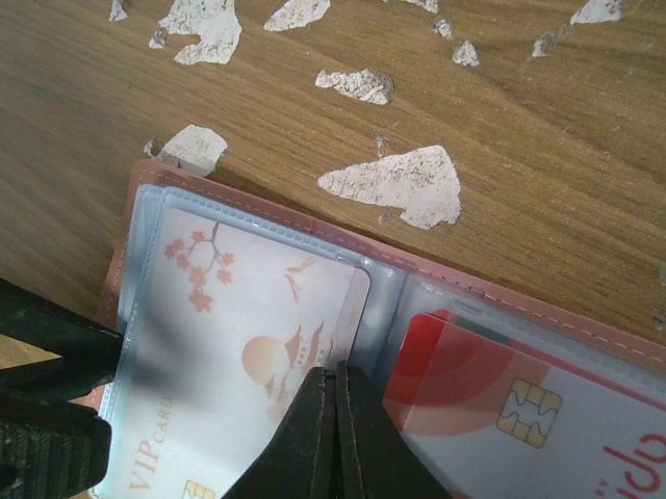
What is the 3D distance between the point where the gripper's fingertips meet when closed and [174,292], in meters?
0.048

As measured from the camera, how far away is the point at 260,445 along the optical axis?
10.2cm

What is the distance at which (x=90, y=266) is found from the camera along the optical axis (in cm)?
13.5

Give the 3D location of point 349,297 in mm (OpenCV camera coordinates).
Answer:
(3, 10, 91)

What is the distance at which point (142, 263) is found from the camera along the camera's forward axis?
109 mm

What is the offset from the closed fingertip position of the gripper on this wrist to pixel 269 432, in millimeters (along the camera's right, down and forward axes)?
(-17, 12, 5)

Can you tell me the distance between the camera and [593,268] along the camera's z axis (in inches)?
3.13

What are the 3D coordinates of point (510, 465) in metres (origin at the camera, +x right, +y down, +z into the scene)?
(0.034, 0.041, 0.078)

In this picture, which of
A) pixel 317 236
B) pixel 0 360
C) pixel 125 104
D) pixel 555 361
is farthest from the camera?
pixel 0 360

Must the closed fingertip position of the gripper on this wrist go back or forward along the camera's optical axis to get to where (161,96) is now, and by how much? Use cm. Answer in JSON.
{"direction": "forward", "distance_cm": 2.4}

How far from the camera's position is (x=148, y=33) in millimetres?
121

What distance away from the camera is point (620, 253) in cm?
7.8

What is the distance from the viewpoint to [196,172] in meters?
0.116

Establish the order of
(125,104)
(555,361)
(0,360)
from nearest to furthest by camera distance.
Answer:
(555,361)
(125,104)
(0,360)

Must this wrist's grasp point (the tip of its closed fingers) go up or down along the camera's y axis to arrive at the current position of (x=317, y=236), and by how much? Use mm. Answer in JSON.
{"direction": "up", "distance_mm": 36}

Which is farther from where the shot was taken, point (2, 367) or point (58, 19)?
point (2, 367)

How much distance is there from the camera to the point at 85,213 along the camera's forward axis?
0.135 m

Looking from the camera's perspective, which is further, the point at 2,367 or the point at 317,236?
the point at 2,367

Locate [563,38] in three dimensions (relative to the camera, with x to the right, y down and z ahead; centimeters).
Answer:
(4.5, -4.2, 8.0)

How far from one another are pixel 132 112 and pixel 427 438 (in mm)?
122

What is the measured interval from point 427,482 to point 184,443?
0.079 metres

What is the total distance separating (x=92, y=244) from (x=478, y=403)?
12.6 cm

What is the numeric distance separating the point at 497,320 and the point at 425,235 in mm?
24

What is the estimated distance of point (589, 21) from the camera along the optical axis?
7.8cm

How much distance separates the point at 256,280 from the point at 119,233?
0.060m

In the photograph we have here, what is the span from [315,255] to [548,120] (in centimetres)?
5.6

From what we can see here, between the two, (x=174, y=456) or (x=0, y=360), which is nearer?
(x=174, y=456)
